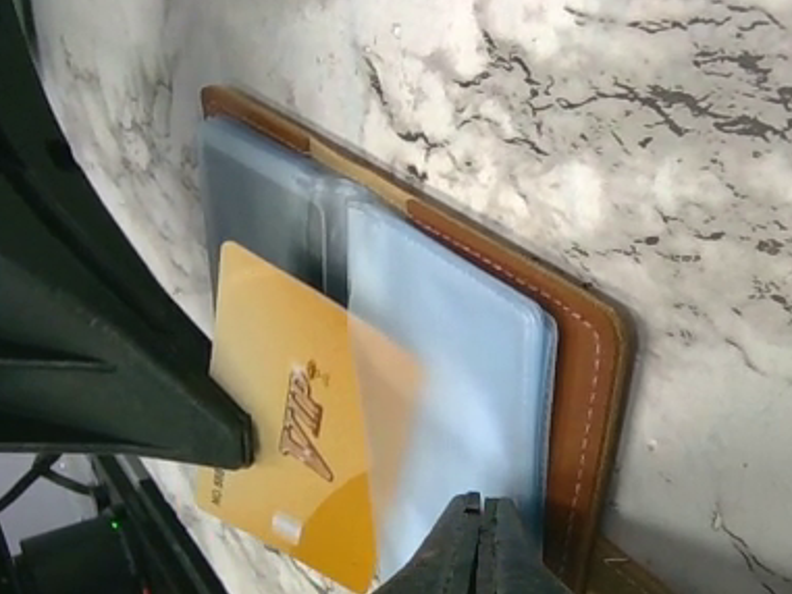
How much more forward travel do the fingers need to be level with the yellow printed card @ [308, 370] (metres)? Around 0.043 m.
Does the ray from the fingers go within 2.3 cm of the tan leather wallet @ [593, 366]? Nope.
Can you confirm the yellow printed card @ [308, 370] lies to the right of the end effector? Nope.
